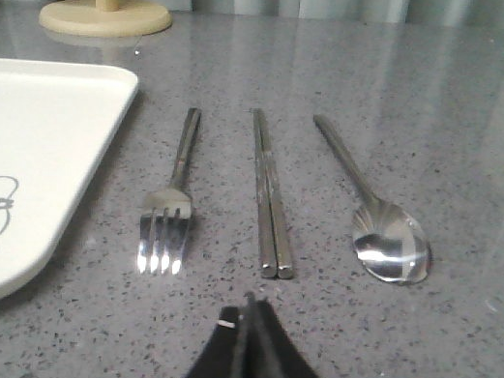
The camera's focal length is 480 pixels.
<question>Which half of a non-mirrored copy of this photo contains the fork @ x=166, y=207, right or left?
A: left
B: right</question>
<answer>A</answer>
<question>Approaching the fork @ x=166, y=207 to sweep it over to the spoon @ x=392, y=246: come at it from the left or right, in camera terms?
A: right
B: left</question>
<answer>B</answer>
